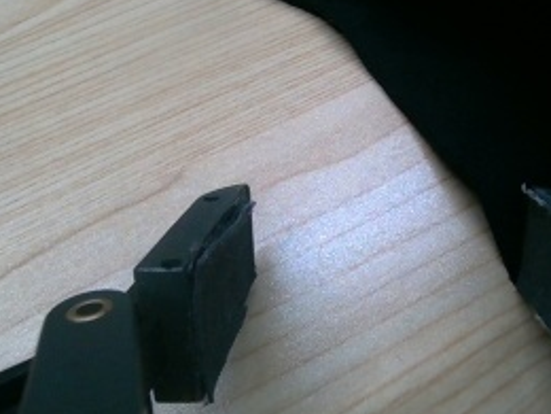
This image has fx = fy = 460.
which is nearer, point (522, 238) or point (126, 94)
point (522, 238)
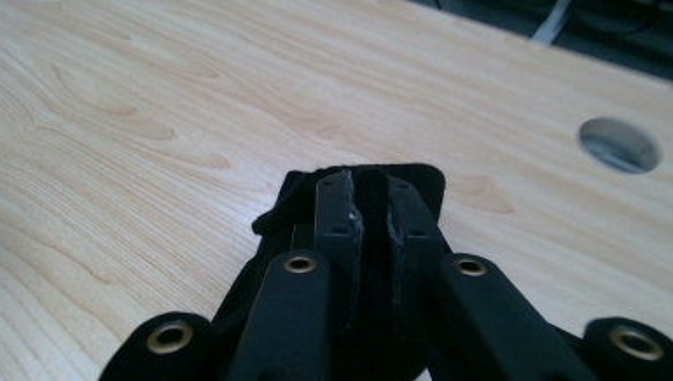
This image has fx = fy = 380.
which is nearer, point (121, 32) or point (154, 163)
point (154, 163)
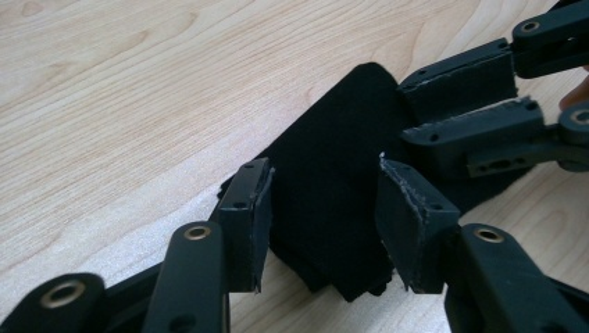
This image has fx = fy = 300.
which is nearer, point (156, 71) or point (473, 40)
point (156, 71)
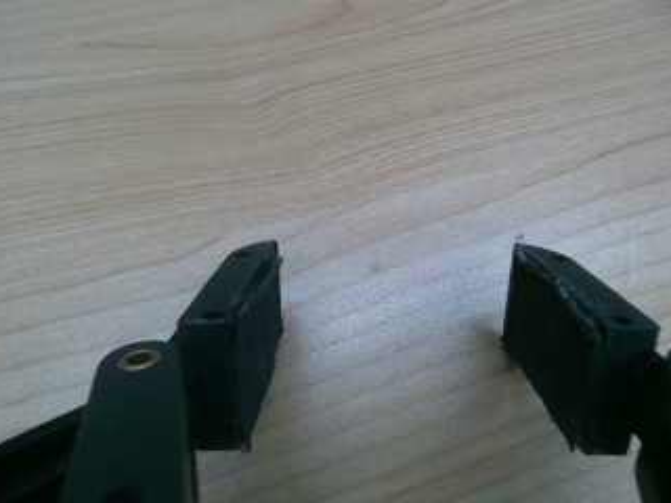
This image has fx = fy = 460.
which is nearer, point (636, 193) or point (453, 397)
point (453, 397)
